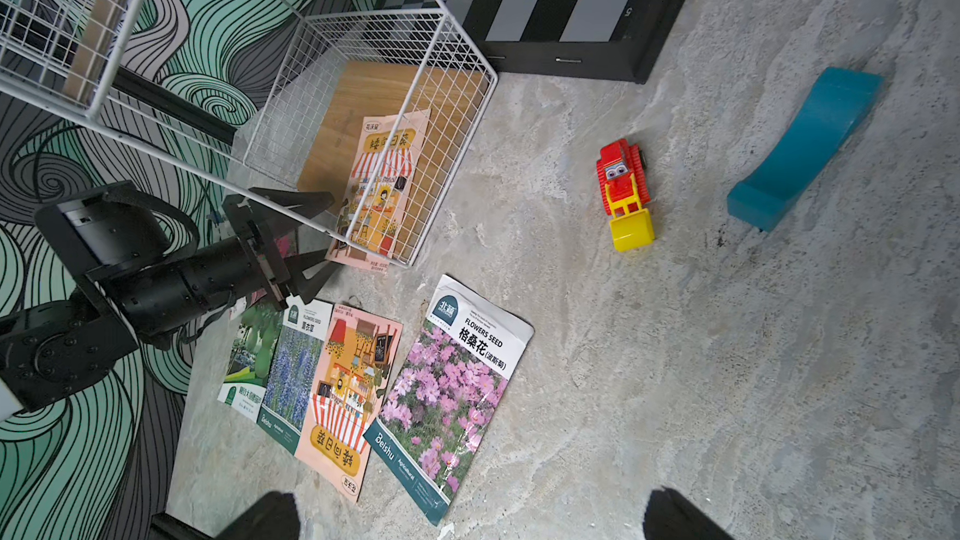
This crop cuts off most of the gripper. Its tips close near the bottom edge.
If I want the fingers aimed exactly at the teal block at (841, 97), how do I shift them without going forward?

197 millimetres to the right, then 92 millimetres up

Q: in the tool frame, how should the end effector translate to align with the toy car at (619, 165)?

104 millimetres to the right, then 55 millimetres up

Distance the end effector must still advance to draw level with the teal block?

153 millimetres

